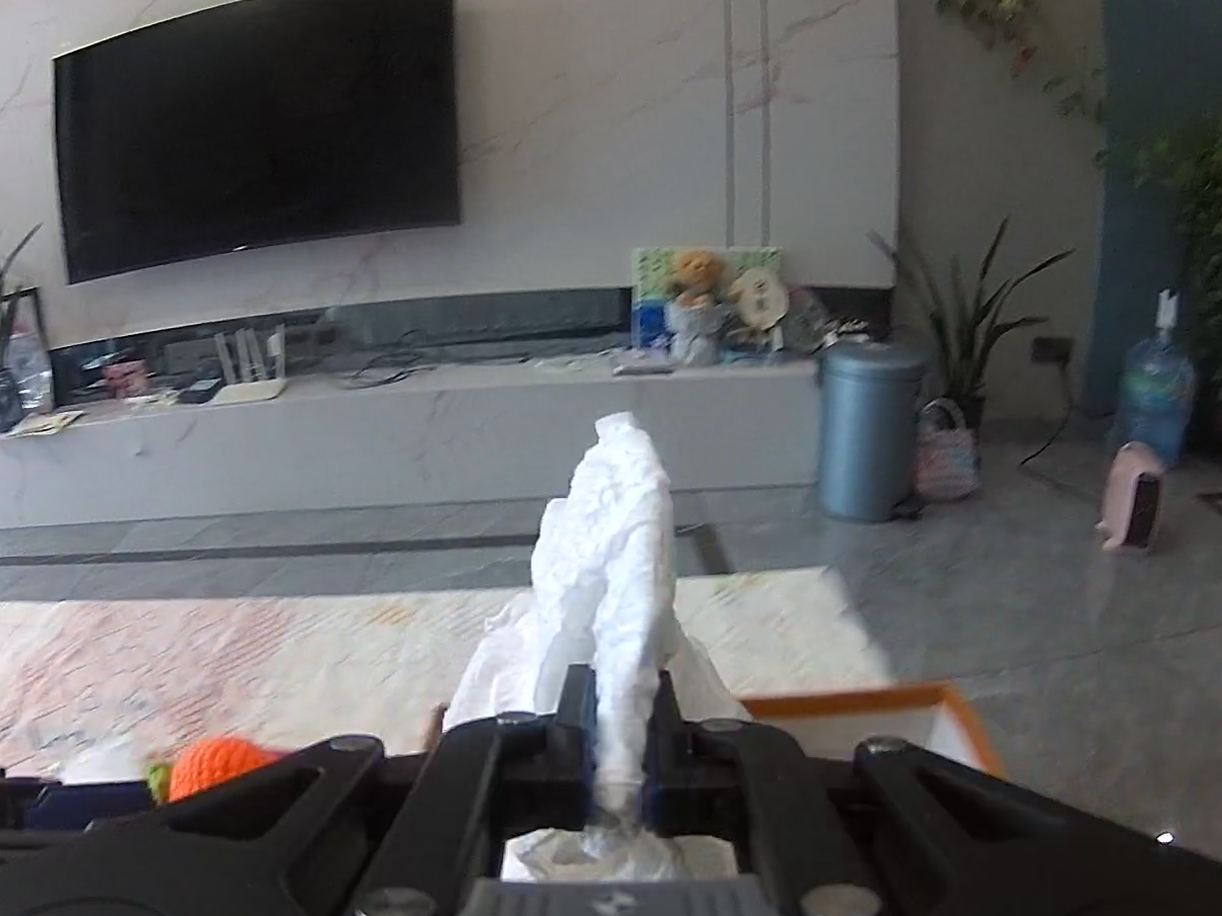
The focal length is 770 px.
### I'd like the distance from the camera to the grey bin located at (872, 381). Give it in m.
Roughly 1.626 metres.

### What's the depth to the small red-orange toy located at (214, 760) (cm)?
Roughly 32.7 centimetres.

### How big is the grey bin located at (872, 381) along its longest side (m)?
Roughly 0.420 metres.

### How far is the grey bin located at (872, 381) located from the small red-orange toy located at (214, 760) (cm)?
Roughly 155.8 centimetres.

